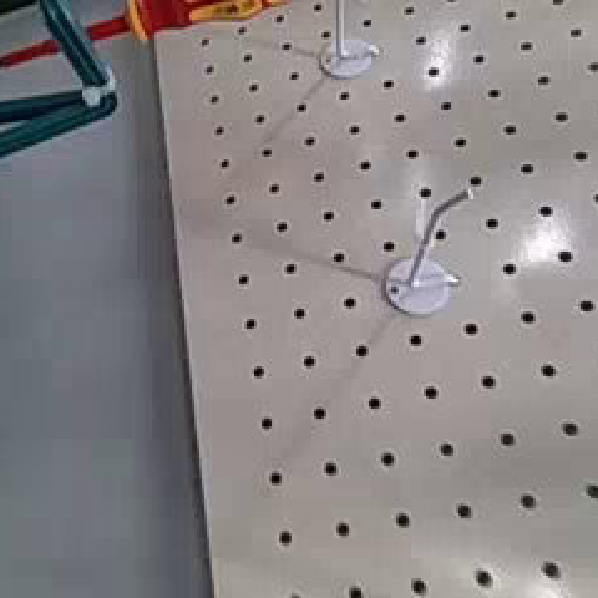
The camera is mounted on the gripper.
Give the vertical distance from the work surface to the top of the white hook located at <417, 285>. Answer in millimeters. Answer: Its top is 110mm up.
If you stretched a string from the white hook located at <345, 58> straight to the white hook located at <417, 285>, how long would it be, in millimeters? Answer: It's about 173mm.
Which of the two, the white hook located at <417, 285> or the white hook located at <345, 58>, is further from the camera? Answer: the white hook located at <345, 58>
